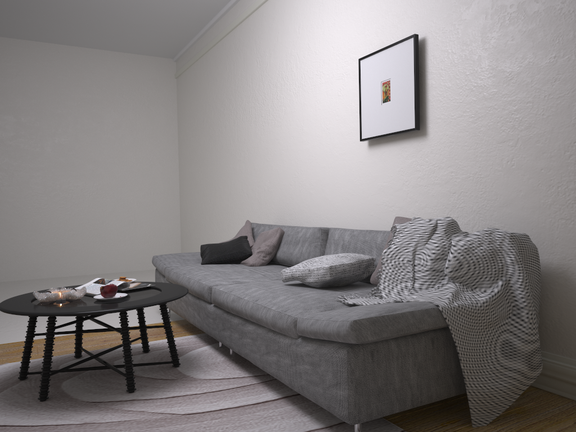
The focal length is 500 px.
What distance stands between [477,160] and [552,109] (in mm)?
480

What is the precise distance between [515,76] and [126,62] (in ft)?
20.6

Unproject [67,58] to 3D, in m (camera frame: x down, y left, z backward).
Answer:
(-2.20, 3.35, -6.93)

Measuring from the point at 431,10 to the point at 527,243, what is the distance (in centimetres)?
154

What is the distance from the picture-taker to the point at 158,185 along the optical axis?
7.56 metres

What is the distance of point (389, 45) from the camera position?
319cm

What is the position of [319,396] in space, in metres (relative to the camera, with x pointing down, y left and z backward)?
(0.70, -0.04, -1.95)

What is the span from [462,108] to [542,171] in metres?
0.62

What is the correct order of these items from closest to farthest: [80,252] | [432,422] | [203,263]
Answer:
1. [432,422]
2. [203,263]
3. [80,252]

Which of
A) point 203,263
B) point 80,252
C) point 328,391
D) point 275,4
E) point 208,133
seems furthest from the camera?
point 80,252

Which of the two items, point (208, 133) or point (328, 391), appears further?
point (208, 133)

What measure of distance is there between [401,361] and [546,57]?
1.56 meters

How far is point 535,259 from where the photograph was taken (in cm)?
228

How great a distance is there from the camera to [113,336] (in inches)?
140

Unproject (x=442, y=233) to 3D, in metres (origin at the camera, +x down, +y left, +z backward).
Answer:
(0.08, -0.63, -2.32)

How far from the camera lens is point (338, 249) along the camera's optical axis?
3249 mm

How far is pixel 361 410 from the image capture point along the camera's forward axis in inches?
71.1

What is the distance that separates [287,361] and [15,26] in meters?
6.11

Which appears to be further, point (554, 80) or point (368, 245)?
point (368, 245)

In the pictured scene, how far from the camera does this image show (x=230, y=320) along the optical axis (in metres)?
2.76

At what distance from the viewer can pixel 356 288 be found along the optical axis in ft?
8.76

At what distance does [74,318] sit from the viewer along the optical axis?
4.24 meters

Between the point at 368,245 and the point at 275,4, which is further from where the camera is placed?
the point at 275,4
